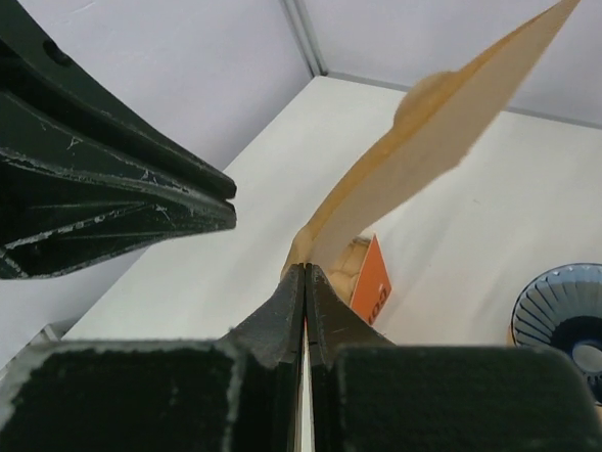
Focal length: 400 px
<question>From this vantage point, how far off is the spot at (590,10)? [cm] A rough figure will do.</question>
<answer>46cm</answer>
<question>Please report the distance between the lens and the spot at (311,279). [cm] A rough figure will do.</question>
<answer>13cm</answer>
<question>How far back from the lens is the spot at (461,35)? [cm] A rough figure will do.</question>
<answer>60cm</answer>
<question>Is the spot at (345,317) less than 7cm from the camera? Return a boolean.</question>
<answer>false</answer>
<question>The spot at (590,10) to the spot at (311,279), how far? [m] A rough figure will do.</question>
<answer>0.54m</answer>
